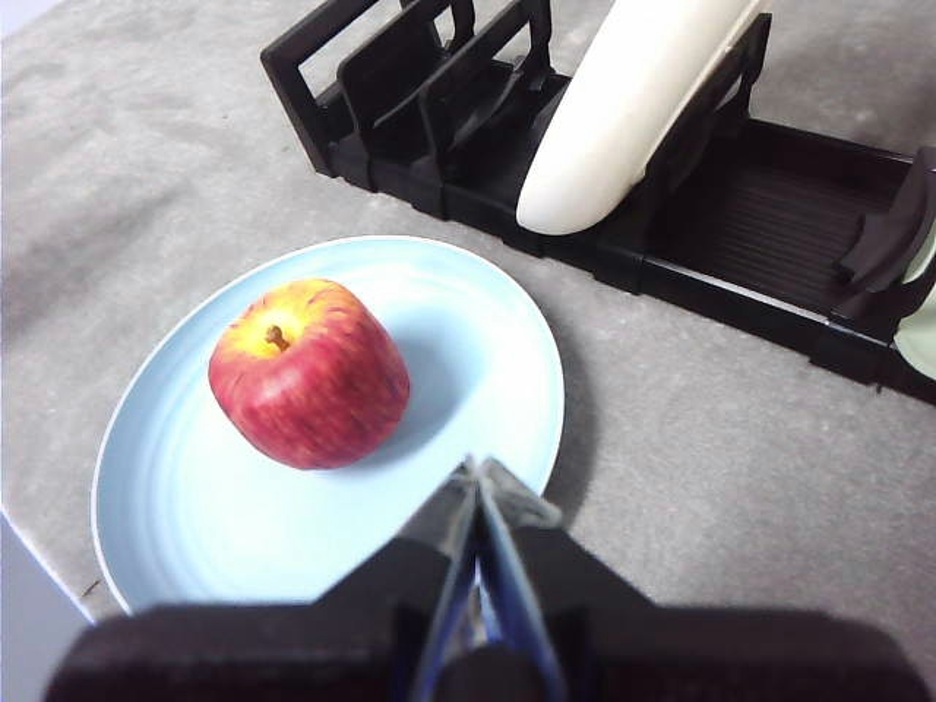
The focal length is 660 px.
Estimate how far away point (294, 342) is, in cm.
24.0
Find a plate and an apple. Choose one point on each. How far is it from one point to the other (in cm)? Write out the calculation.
Plate: pixel (199, 519), depth ≈ 28.1 cm
Apple: pixel (307, 372), depth ≈ 23.1 cm
Gap in the image plane ≈ 8.7 cm
Depth gap = 28.1 - 23.1 = 5.0 cm
Straight-line distance = √(gap in the image plane² + depth gap²) = √(8.7² + 5.0²) = 10.0 cm
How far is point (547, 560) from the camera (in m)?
0.09
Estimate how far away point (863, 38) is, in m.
0.38
